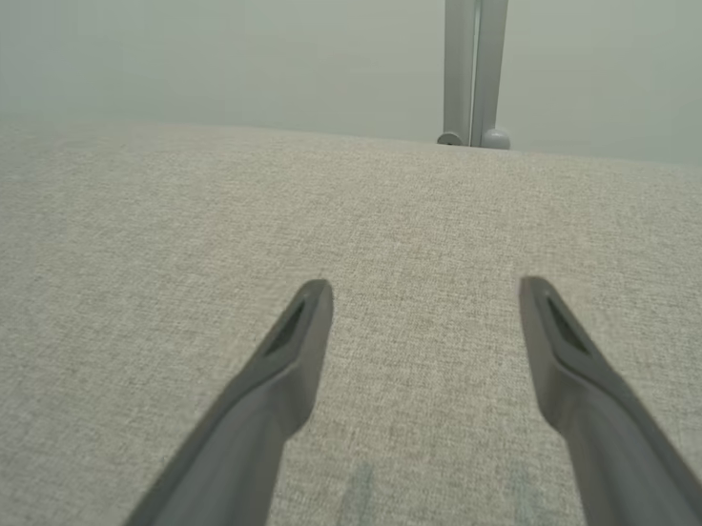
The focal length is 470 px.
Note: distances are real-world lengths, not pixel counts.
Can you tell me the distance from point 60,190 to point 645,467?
32.3cm

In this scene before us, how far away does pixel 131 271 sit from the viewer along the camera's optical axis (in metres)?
0.226

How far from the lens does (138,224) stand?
0.256 m

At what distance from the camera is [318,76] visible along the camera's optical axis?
1.944 ft

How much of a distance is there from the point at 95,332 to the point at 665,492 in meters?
0.200

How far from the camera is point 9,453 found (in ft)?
0.530

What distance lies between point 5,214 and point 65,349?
0.133 metres

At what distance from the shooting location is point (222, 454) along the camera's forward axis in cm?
7.0

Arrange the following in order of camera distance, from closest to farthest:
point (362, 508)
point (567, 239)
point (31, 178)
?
point (362, 508) → point (567, 239) → point (31, 178)

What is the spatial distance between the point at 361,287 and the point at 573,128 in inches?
17.56

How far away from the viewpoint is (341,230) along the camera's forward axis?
237mm

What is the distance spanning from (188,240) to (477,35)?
0.418m

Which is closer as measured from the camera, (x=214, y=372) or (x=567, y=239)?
(x=214, y=372)

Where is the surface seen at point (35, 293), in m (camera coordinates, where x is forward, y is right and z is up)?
(0.221, -0.138, -0.013)

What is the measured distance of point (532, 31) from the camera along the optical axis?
484mm

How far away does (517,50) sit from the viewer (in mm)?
499

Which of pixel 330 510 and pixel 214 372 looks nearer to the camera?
pixel 330 510

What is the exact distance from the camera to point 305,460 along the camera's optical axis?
14.7 cm

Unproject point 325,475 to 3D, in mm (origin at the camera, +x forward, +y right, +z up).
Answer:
(143, -7, -64)

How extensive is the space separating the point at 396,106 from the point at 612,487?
0.565 meters

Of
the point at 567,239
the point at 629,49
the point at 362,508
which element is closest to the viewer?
the point at 362,508

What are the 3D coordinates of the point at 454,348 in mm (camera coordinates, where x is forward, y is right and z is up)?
(172, 39, -32)

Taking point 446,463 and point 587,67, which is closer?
point 446,463
